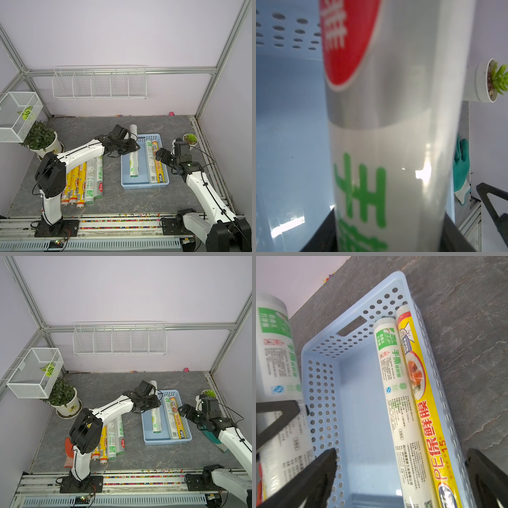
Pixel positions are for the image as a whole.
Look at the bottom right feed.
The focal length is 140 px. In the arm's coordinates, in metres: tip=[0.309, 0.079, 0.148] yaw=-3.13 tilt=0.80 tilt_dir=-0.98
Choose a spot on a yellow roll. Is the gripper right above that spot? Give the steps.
Yellow roll: pixel (426, 419)
Going straight down, the gripper lands at: (437, 435)
Error right in the picture ≈ -0.014 m
Error up in the picture ≈ 0.018 m
Picture right, in the arm's axes = (cos(yaw), sin(yaw)) = (cos(-3.13), sin(-3.13)) = (-1.000, -0.012)
Picture up, in the arm's axes = (-sin(yaw), cos(yaw)) = (0.012, -1.000)
Move = error right × picture right + error up × picture up = -0.014 × (-1.000, -0.012) + 0.018 × (0.012, -1.000) = (0.014, -0.018) m
Goal = tip + move = (0.309, 0.079) + (0.014, -0.018) = (0.323, 0.061) m
Distance to move = √(0.014² + (-0.018)²) = 0.023 m
Lined up (within 0.02 m)? 0.023 ≥ 0.02, so no
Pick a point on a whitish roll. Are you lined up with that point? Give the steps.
Whitish roll: pixel (398, 398)
Going straight down, the gripper lands at: (437, 435)
Error right in the picture ≈ -0.054 m
Error up in the picture ≈ 0.045 m
Picture right, in the arm's axes = (cos(yaw), sin(yaw)) = (cos(-3.13), sin(-3.13)) = (-1.000, -0.012)
Picture up, in the arm's axes = (-sin(yaw), cos(yaw)) = (0.012, -1.000)
Move = error right × picture right + error up × picture up = -0.054 × (-1.000, -0.012) + 0.045 × (0.012, -1.000) = (0.055, -0.044) m
Goal = tip + move = (0.309, 0.079) + (0.055, -0.044) = (0.364, 0.035) m
Distance to move = √(0.055² + (-0.044)²) = 0.070 m
Lined up (within 0.02 m)? 0.070 ≥ 0.02, so no
